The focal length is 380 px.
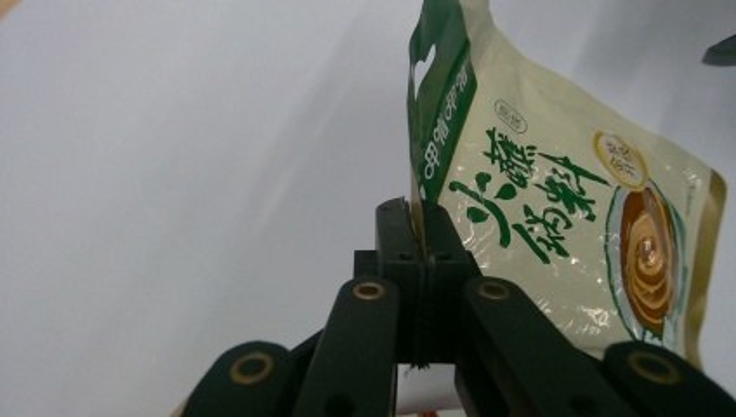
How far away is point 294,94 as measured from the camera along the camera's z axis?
0.210 meters

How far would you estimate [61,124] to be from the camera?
21.7cm

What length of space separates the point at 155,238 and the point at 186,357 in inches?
2.40

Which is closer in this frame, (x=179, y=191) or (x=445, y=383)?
(x=445, y=383)

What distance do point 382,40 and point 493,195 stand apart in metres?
0.135

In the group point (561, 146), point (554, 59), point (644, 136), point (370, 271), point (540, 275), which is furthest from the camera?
point (554, 59)

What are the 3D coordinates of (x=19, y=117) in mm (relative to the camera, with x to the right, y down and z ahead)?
(-206, -54, 221)

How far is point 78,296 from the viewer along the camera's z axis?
7.16 inches

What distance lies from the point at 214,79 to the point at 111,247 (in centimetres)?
10.7

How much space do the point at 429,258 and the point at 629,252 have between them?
85 millimetres

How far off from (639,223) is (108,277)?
0.765 feet

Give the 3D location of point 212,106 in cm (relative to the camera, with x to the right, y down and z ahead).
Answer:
(-8.8, -5.7, 21.2)

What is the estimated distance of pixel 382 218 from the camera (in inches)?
4.39

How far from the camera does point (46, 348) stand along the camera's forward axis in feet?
0.573

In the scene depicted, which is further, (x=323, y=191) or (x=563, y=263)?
(x=323, y=191)

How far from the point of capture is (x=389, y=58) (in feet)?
0.698

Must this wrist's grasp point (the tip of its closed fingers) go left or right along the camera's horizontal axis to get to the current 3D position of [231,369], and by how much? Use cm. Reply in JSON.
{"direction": "left", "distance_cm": 3.0}

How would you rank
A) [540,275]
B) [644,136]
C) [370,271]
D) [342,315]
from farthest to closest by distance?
[644,136], [540,275], [370,271], [342,315]

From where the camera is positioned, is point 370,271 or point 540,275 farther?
point 540,275

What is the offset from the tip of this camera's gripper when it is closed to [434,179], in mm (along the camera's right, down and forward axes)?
(13, -17, 12)

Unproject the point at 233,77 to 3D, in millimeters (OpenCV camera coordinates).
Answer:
(-78, -76, 217)

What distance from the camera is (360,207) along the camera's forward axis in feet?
0.605

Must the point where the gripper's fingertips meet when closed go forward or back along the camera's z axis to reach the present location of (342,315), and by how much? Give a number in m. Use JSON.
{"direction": "back", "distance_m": 0.046}

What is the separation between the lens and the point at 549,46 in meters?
0.207

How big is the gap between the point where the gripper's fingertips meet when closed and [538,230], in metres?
0.045

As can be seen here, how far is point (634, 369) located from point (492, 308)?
0.073ft

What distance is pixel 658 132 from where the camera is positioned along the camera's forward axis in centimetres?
18.4
